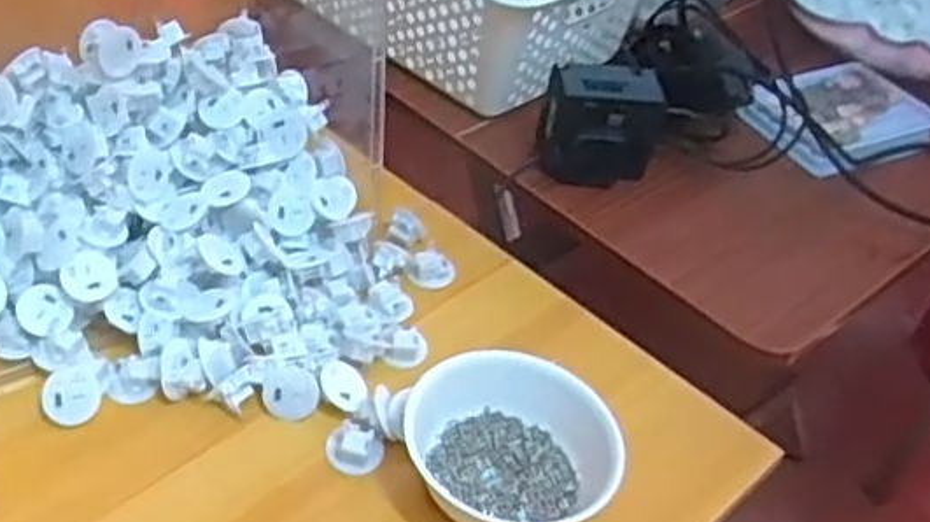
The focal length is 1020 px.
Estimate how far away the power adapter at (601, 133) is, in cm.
75.5
